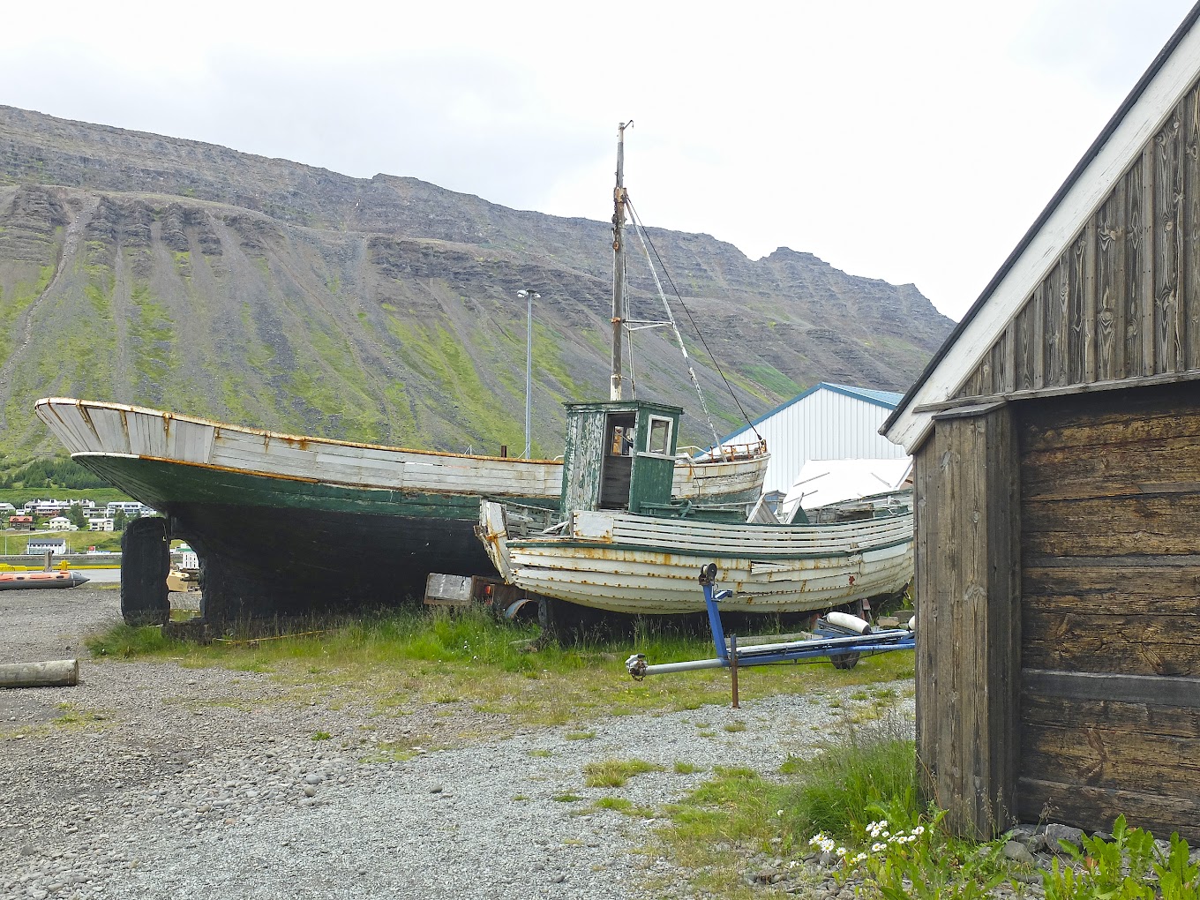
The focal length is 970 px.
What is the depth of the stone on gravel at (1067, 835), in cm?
491.6
